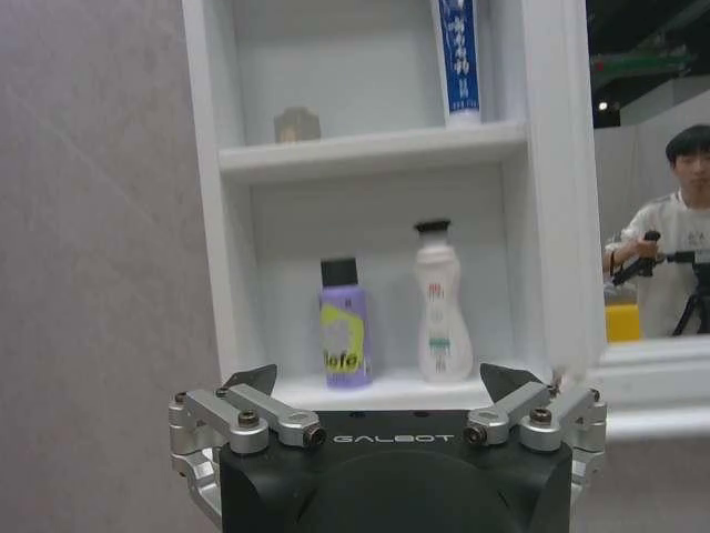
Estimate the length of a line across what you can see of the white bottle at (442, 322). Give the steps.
Real size ≈ 13.6 cm
Edge pixels: (432, 220), (448, 381)
Size in the image = √((448 - 432)² + (381 - 220)²) = 162 px
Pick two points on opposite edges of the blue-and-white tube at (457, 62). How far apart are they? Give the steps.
Real size ≈ 3.4 cm
Edge pixels: (439, 63), (477, 62)
Size in the image = √((477 - 439)² + (63 - 62)²) = 38 px
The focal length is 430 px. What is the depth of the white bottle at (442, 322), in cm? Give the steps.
Distance = focal length · real size / size in the image = 430 · 13.6 / 162 = 36.1 cm
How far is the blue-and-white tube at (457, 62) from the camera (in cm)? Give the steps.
Distance = focal length · real size / size in the image = 430 · 3.4 / 38 = 38.5 cm
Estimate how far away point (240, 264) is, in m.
0.39
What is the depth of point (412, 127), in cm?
44.5
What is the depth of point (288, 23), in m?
0.44
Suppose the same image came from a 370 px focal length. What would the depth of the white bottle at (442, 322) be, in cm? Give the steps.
Distance = focal length · real size / size in the image = 370 · 13.6 / 162 = 31.1 cm
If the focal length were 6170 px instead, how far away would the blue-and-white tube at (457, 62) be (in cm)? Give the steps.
Distance = focal length · real size / size in the image = 6170 · 3.4 / 38 = 552.1 cm
